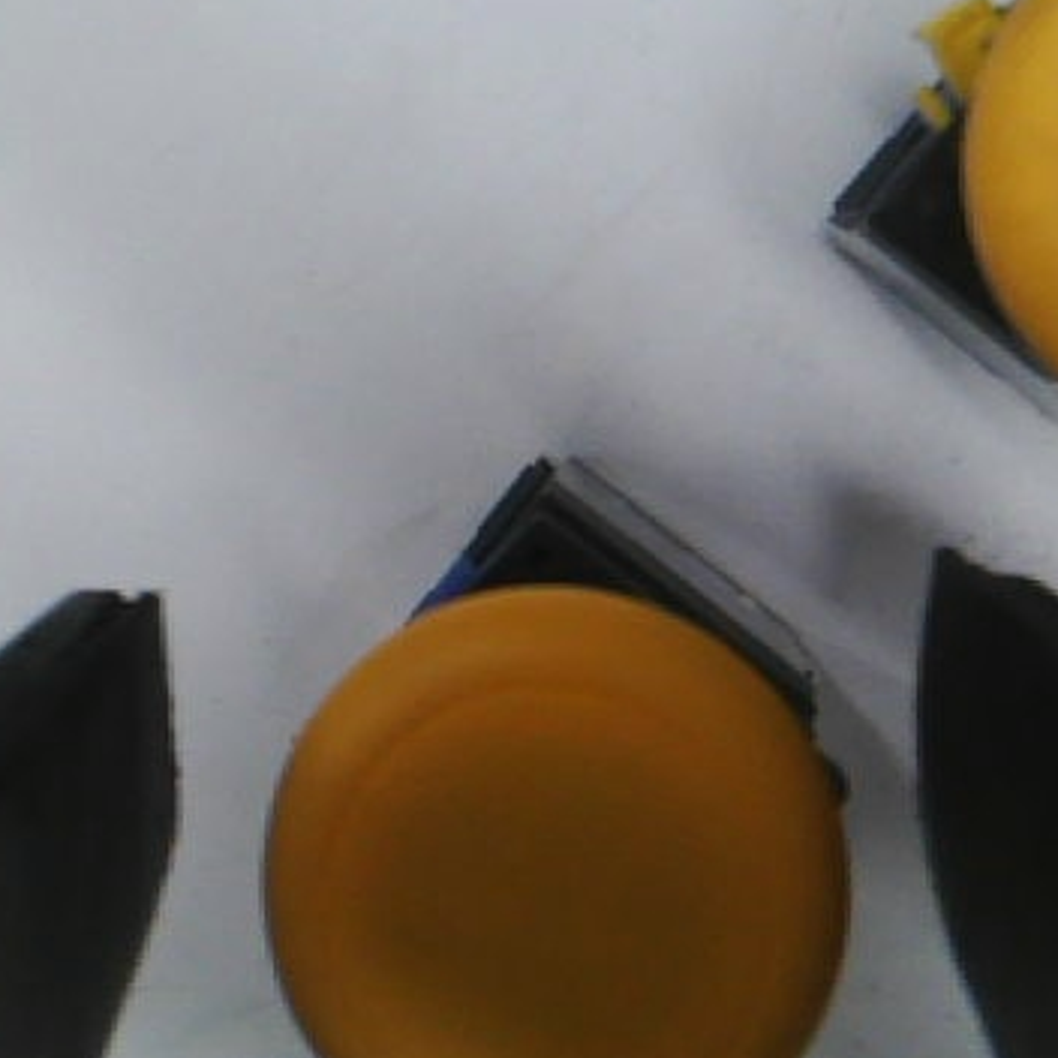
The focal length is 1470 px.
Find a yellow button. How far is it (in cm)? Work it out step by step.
Location: (557, 858)
Edges: (269, 856), (846, 856)
Size in pixels = 846 - 269 = 577 px
Physical size ~ 3.8 cm
Depth = focal length * physical size / size in pixels = 1470 * 3.8 / 577 = 9.7 cm
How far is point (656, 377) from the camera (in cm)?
16.9
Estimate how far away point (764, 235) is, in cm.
16.8
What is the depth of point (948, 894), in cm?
11.8
